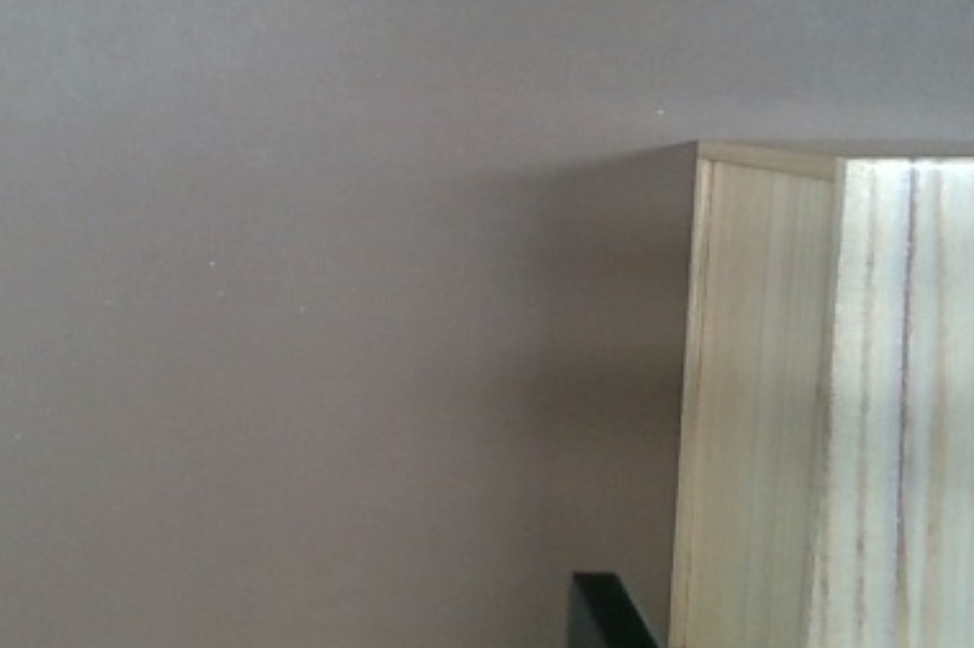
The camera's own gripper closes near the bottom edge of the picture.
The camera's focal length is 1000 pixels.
For this image, determine the depth of the wooden box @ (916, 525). Report lengths in mm. Tell me briefly.
Answer:
Roughly 435 millimeters.
Relative to my gripper, is the wooden box on the left or the right? Tell me briefly.
Answer:
Right for the wooden box.
